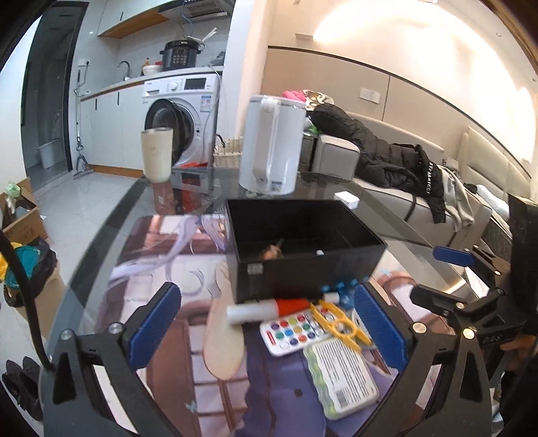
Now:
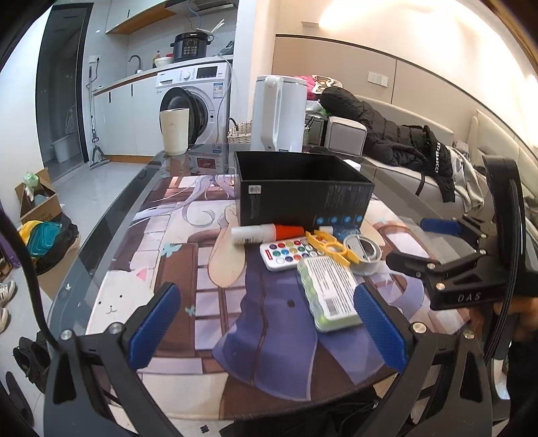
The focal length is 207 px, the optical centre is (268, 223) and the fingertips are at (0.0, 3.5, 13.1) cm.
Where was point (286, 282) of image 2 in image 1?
[291, 368]
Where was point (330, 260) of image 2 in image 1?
[339, 343]
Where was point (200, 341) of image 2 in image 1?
out of view
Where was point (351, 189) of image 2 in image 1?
[363, 255]
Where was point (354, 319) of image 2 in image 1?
[364, 404]
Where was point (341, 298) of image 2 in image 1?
[351, 386]
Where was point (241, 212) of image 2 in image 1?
[238, 287]
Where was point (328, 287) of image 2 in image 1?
[338, 377]
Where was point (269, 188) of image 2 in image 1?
[272, 266]
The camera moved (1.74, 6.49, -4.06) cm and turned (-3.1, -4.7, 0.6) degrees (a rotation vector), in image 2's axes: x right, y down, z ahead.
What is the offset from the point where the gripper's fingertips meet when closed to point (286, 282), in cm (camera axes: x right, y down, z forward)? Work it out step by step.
Match in image 1: (291, 368)
Lens distortion: too large to triangulate
Depth by eye ≈ 19.9 cm
Right of the camera = (x − centre x) × depth / focal length = (286 − 268) × 19.9 / 207 = 1.7 cm
Down from the camera = (y − centre y) × depth / focal length = (282 − 223) × 19.9 / 207 = 5.7 cm
From the fingertips = (right, down, depth) − fingertips = (1.7, 5.7, 19.9) − (0.0, 3.5, 13.1) = (1.7, 2.2, 6.8) cm
Between the fingers? no
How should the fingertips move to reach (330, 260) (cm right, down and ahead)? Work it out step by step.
Match in image 1: (339, 343)
Lens distortion: too large to triangulate
Depth by eye ≈ 20.2 cm
Right of the camera ≈ 6.3 cm
Down from the camera ≈ 3.7 cm
From the fingertips = (right, down, depth) − fingertips = (6.3, 3.7, 20.2) − (0.0, 3.5, 13.1) = (6.3, 0.2, 7.1) cm
Between the fingers? no
